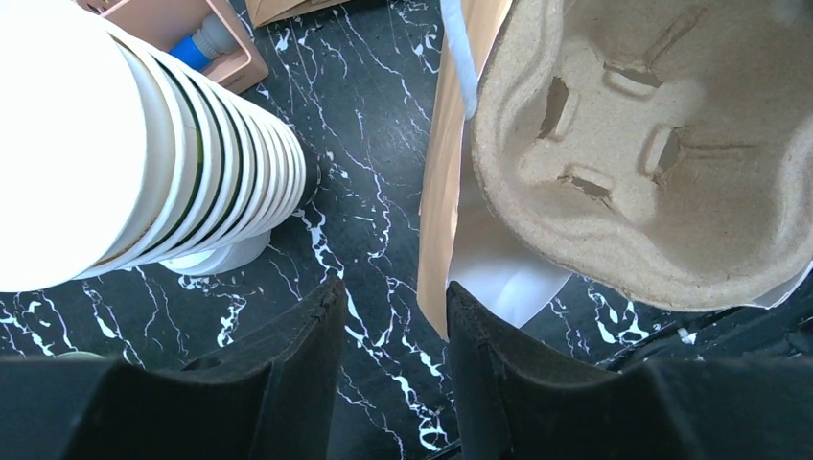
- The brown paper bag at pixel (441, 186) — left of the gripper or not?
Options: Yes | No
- No
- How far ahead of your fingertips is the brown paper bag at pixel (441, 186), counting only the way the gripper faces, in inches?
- 0.4 inches
